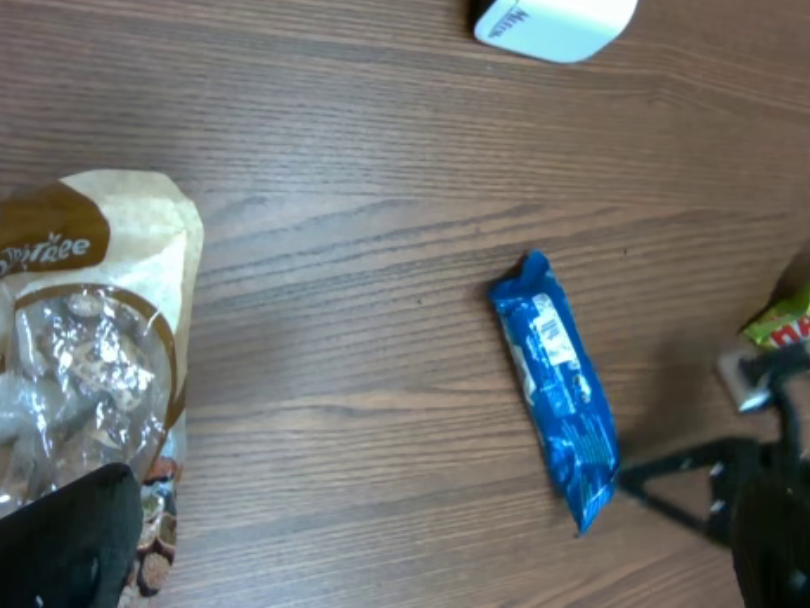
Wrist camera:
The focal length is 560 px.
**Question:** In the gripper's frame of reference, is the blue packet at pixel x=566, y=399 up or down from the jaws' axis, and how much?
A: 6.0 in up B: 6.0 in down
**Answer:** B

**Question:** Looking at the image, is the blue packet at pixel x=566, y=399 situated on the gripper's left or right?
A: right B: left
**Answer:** A

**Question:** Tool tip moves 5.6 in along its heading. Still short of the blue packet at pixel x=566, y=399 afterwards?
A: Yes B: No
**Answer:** A

